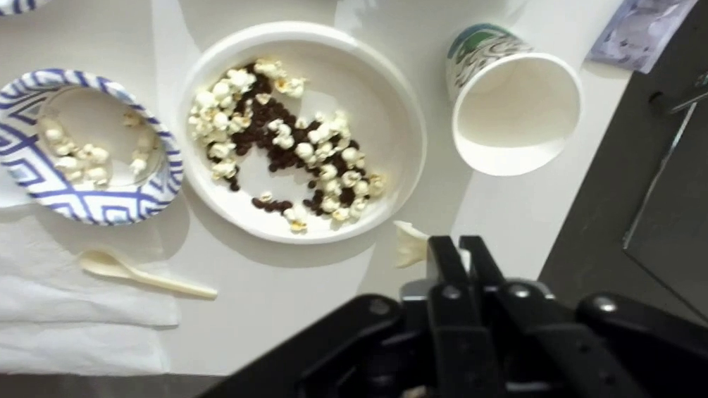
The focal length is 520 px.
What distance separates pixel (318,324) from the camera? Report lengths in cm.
The range from the camera to pixel (318,324) is 11 centimetres.
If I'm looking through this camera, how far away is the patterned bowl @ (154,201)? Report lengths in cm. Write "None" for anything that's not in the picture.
Looking through the camera, the patterned bowl @ (154,201) is about 47 centimetres away.
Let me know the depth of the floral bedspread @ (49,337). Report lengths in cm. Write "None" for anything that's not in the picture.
None
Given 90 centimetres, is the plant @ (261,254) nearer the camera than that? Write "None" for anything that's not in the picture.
None
